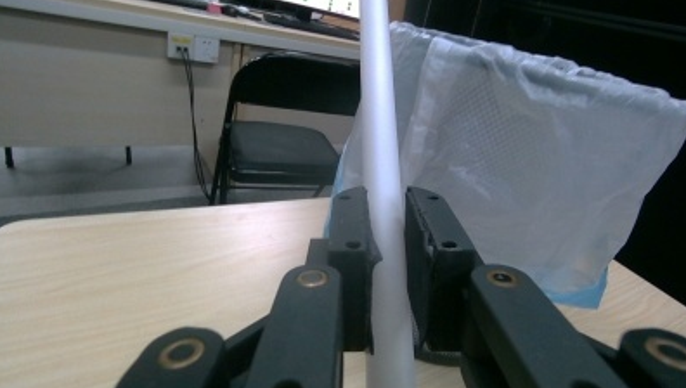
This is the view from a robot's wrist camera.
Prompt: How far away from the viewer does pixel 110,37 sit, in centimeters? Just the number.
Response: 120.5

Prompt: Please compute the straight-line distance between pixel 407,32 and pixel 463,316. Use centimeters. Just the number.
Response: 22.7

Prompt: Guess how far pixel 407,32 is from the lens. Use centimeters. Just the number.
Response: 25.8

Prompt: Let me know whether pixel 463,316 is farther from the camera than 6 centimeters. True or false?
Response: true

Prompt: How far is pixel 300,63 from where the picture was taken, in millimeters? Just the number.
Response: 959

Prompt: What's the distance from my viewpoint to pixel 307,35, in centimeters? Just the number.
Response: 154.0

